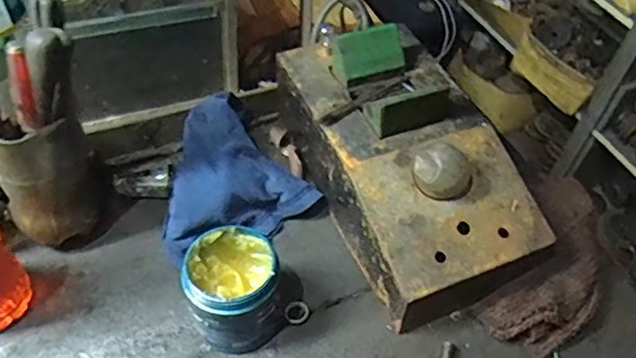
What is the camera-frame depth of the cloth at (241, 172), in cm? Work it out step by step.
Opposite edges: (172, 262), (280, 165)
True span across the line of sight ~ 17.4 cm
Span in pixels = sqrt((280 - 172)**2 + (262 - 165)**2) = 145 px
Focal length ~ 580 px
Depth = focal length * true span / span in pixels = 580 * 17.4 / 145 = 69.6 cm
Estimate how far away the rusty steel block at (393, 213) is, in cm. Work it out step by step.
Opposite edges: (313, 45), (462, 308)
True span across the line of sight ~ 34.8 cm
Span in pixels = sqrt((462 - 313)**2 + (308 - 45)**2) = 302 px
Depth = focal length * true span / span in pixels = 580 * 34.8 / 302 = 66.8 cm
